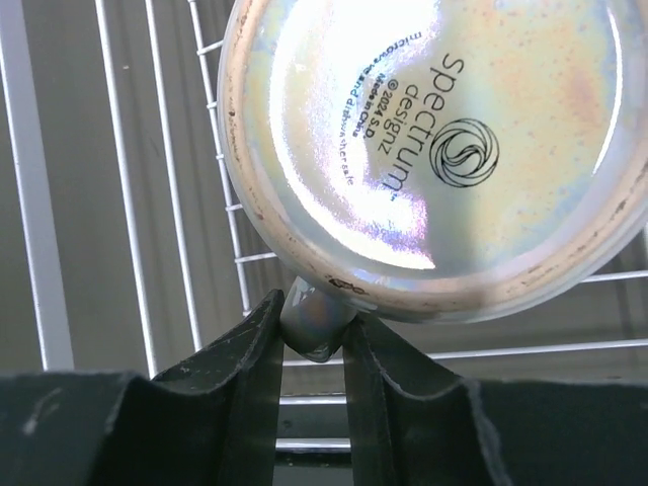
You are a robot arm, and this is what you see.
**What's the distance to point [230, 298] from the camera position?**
Approx. 24.2 centimetres.

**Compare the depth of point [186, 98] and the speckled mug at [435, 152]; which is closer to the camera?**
The speckled mug at [435, 152].

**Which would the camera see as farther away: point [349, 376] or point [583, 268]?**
Point [349, 376].

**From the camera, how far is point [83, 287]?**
Approx. 28.4 centimetres.

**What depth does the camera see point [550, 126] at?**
Approx. 8.0 centimetres.

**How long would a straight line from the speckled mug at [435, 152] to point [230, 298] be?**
Approx. 18.3 centimetres.

